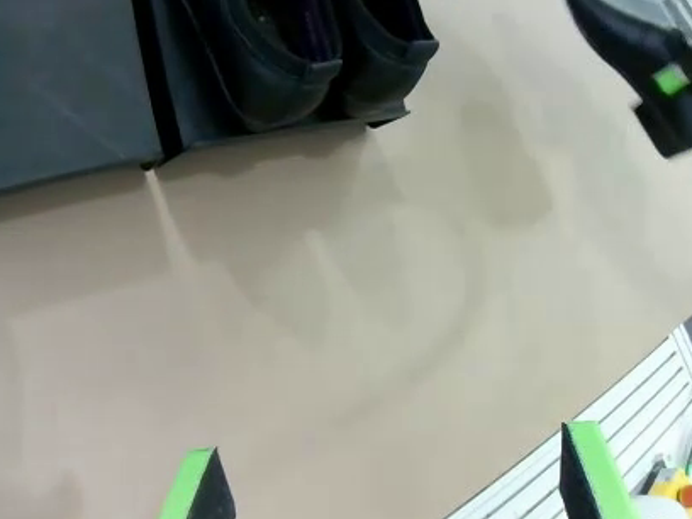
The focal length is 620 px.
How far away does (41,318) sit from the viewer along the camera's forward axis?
0.390 metres

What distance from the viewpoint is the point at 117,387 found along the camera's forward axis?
0.400 meters

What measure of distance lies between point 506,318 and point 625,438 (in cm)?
38.6

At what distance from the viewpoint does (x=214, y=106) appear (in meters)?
0.435

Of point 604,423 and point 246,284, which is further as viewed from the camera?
point 604,423

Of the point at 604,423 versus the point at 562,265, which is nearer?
the point at 562,265

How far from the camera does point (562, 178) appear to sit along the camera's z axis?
71.7cm

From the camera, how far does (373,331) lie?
513 millimetres

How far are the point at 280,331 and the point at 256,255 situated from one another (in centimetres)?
6.4

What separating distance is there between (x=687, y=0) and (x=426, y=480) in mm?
3829

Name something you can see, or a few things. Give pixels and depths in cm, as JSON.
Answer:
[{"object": "stand", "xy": [46, 14], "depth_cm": 36.6}, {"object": "held shoe", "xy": [625, 39], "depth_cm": 61.2}]

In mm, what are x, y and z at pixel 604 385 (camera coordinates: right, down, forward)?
(284, 139, 628)

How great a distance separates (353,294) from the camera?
518mm

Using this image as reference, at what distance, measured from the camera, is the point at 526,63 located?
77.4 cm

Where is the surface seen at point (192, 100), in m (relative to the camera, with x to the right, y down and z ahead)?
(-0.111, -0.113, 0.424)

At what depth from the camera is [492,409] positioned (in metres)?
0.544

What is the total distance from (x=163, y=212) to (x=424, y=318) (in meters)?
0.243
